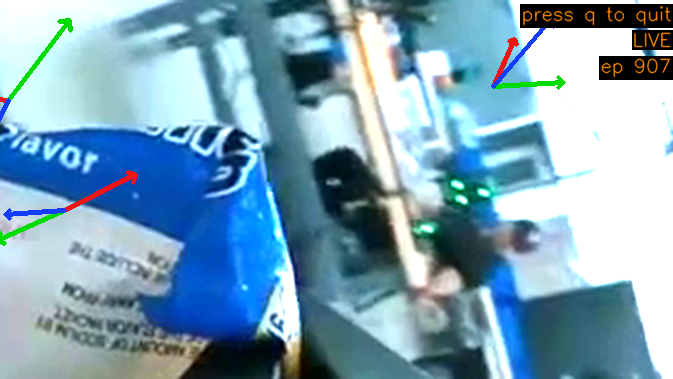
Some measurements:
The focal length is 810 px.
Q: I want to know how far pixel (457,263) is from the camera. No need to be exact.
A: approximately 3.1 m
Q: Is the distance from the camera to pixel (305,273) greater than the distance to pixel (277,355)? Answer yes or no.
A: yes
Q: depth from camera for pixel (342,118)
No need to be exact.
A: approximately 3.5 m
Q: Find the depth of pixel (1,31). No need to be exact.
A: approximately 2.1 m
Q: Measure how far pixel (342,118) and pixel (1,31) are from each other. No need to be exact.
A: approximately 1.6 m
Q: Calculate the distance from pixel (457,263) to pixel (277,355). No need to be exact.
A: approximately 3.1 m
